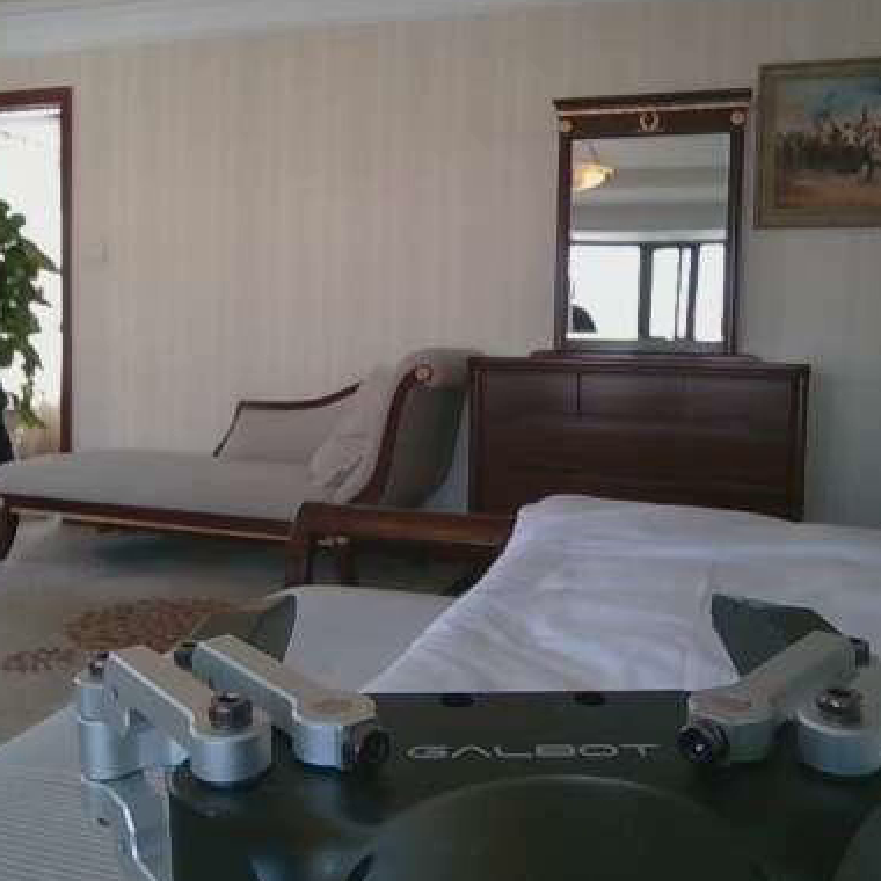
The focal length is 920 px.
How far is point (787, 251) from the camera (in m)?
3.431
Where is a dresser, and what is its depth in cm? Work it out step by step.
Position in the image: (708, 432)
Edges: (472, 433), (805, 438)
Size in the image = sqrt((805 - 472)^2 + (438 - 433)^2) = 333 px
True size: about 113.9 cm
Distance = focal length * true size / size in the image = 920 * 113.9 / 333 = 314.7 cm
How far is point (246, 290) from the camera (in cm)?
409.2
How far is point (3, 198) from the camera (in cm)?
466.3
